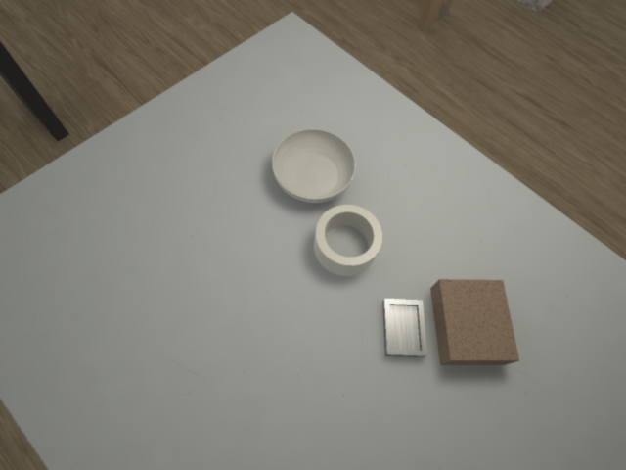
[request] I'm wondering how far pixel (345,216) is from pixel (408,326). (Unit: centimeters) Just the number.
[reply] 19.4
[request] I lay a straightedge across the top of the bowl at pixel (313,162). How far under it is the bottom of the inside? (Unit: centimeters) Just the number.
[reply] 3.6
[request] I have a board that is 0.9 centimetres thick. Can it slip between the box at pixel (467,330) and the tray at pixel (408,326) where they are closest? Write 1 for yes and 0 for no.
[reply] 1
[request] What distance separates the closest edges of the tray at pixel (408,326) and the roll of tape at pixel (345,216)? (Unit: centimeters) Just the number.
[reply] 5.5
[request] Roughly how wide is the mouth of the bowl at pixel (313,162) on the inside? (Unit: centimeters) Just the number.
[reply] 13.6
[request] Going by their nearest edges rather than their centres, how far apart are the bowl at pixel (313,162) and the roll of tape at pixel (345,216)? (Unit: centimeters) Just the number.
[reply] 2.3
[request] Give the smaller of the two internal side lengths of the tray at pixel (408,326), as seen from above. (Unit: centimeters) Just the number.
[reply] 4.3
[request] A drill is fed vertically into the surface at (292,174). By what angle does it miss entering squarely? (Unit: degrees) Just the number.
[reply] 2
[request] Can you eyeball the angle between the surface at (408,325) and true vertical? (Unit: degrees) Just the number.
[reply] 90
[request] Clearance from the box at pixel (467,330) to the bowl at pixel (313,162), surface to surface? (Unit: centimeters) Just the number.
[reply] 20.4
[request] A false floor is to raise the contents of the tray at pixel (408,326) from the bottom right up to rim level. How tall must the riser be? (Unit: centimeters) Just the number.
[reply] 0.8
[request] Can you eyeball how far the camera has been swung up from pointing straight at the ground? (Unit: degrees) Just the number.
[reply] 25
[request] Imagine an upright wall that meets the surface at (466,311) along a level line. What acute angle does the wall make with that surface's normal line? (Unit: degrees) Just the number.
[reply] 0
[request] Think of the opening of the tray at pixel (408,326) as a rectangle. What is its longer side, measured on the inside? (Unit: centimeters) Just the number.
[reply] 6.7
